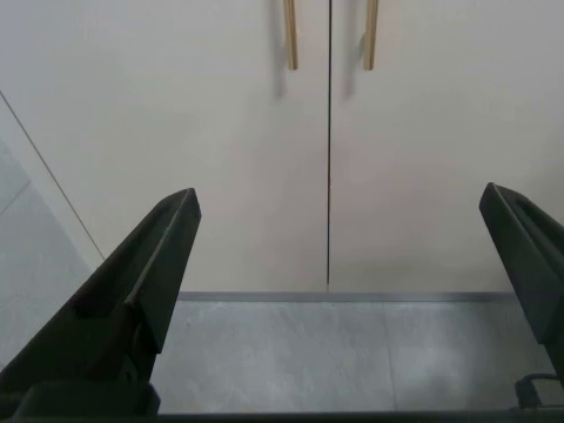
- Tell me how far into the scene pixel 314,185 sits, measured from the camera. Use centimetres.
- ~51.9 centimetres
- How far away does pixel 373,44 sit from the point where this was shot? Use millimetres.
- ~363 millimetres
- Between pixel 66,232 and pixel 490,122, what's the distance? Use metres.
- ~0.631 metres
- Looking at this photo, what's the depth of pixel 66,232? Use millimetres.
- ~624 millimetres
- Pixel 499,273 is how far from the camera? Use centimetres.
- ~62.7 centimetres
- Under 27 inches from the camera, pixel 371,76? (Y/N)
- Y
